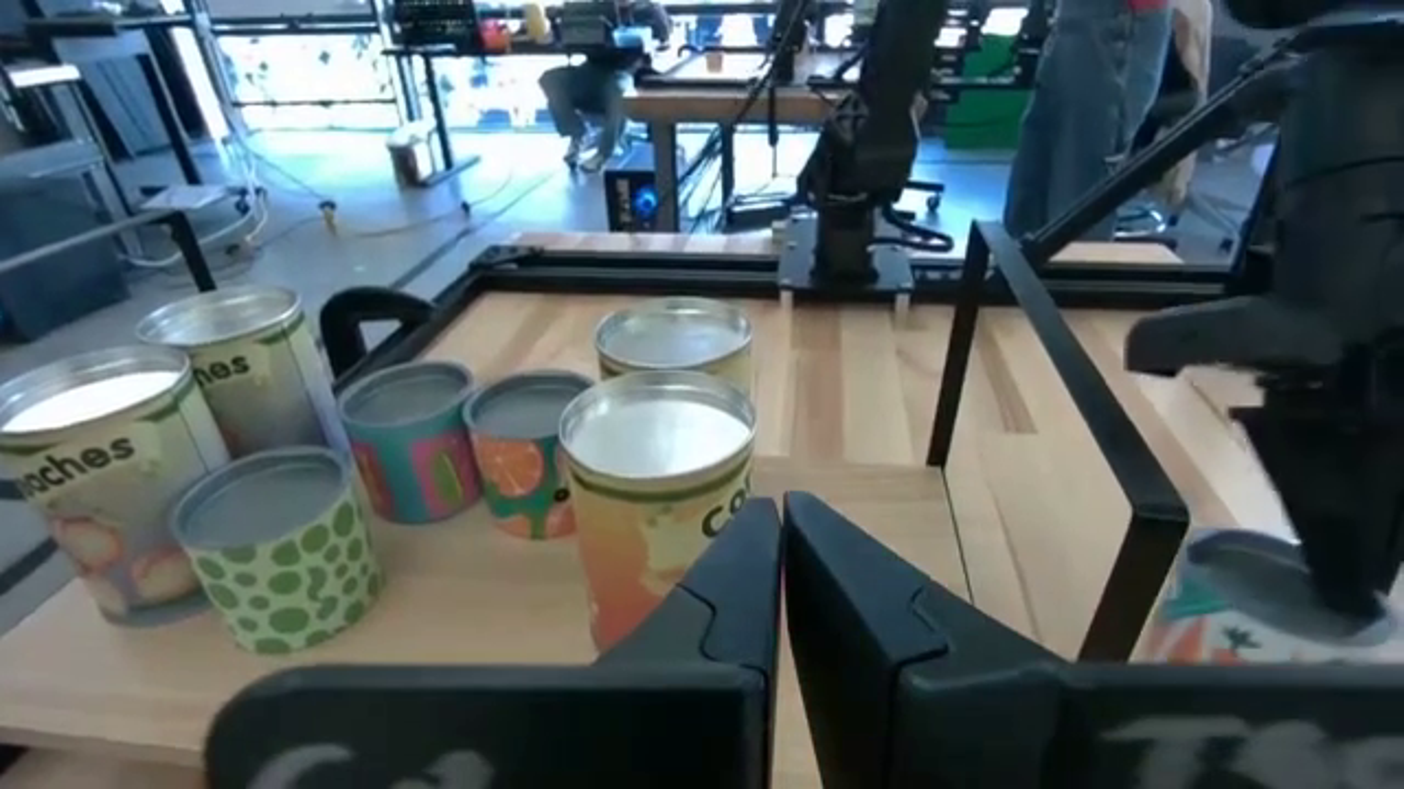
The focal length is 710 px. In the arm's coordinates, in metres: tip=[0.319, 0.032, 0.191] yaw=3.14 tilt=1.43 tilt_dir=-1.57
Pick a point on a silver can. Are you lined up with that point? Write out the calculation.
Silver can: pixel (681, 332)
Where the gripper would land, going straight down: below the picture
Gap right in the picture ≈ -0.023 m
Gap up in the picture ≈ 0.198 m
Picture right, in the arm's axes = (cos(yaw), sin(yaw)) = (cos(3.14), sin(3.14)) = (-1.000, 0.002)
Picture up, in the arm's axes = (-sin(yaw), cos(yaw)) = (-0.002, -1.000)
Move = gap right × picture right + gap up × picture up = -0.023 × (-1.000, 0.002) + 0.198 × (-0.002, -1.000) = (0.023, -0.198) m
New position = tip + move = (0.319, 0.032) + (0.023, -0.198) = (0.342, -0.166) m
Length of the move = √(0.023² + (-0.198)²) = 0.199 m
Lined up (within 0.02 m)? 0.199 ≥ 0.02, so no
